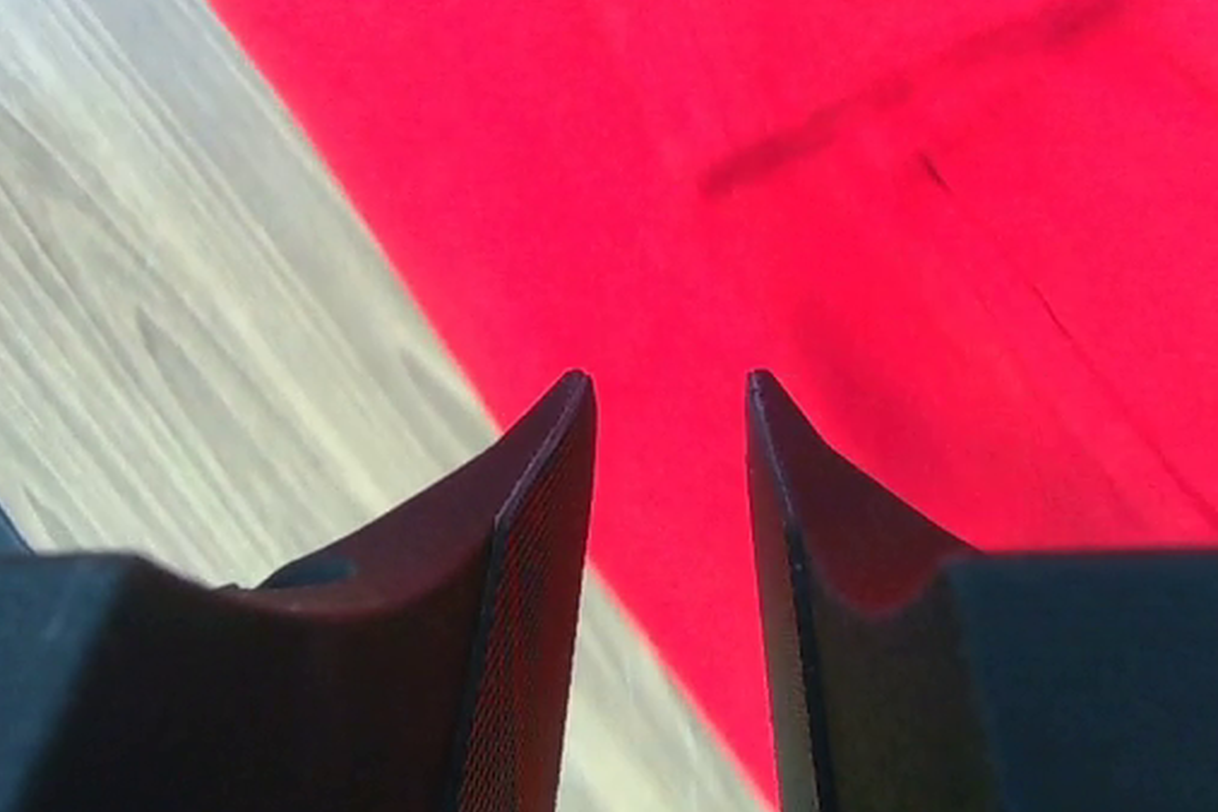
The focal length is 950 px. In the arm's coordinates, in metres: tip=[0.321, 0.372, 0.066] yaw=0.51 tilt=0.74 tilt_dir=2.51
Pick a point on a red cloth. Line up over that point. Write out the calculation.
Red cloth: pixel (966, 56)
Spot straight below the gripper: (754, 318)
Gap right in the picture ~ 0.039 m
Gap up in the picture ~ 0.051 m
Picture right, in the arm's axes = (cos(yaw), sin(yaw)) = (cos(0.51), sin(0.51)) = (0.873, 0.488)
Picture up, in the arm's axes = (-sin(yaw), cos(yaw)) = (-0.488, 0.873)
Move = gap right * picture right + gap up * picture up = 0.039 * (0.873, 0.488) + 0.051 * (-0.488, 0.873) = (0.009, 0.064) m
New position = tip + move = (0.321, 0.372) + (0.009, 0.064) = (0.330, 0.436) m
Distance to move = sqrt(0.009**2 + 0.064**2) = 0.065 m
Lined up already (within 0.02 m)? 0.065 >= 0.02, so no
